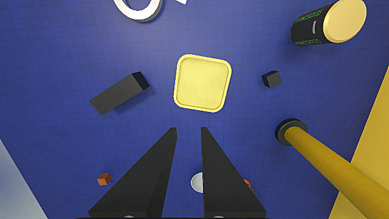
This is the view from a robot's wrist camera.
From the lens, the block seen at x=119, y=93 is about 36.5 centimetres away.
Checking the tray seen at x=201, y=83 against the can seen at x=329, y=23, the one with less depth is the can.
The distance of the tray seen at x=201, y=83 from the cube seen at x=104, y=179 is about 47.8 centimetres.
Measured from the camera, the closer of the spot at pixel x=215, y=61 and the cube seen at x=104, y=179 is the spot at pixel x=215, y=61.
Between the spot at pixel x=190, y=33 and the spot at pixel x=0, y=115, the object deeper in the scene is the spot at pixel x=0, y=115.
Between the spot at pixel x=1, y=94 and the spot at pixel x=57, y=27, the one more in the foreground is the spot at pixel x=57, y=27.
